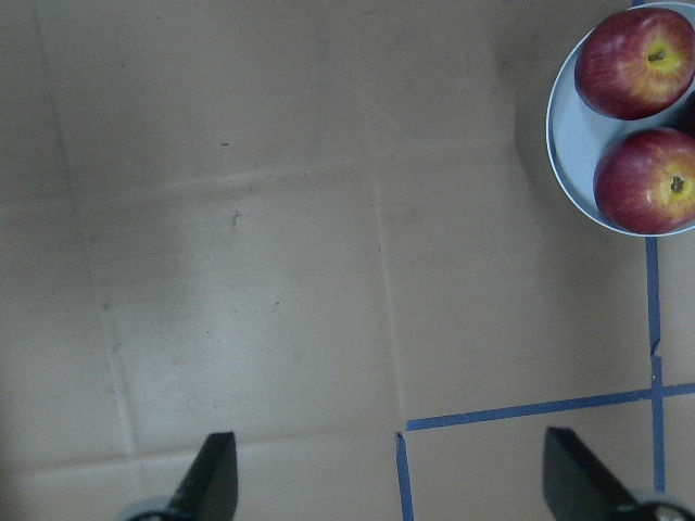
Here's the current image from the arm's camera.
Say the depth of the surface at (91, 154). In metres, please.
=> It's roughly 0.42 meters from the lens.
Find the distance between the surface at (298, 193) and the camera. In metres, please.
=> 0.43 meters or so.
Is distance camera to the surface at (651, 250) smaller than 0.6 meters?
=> Yep
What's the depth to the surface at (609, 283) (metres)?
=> 0.44 meters from the camera.
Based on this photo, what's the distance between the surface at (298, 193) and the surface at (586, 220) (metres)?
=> Close to 0.25 meters.
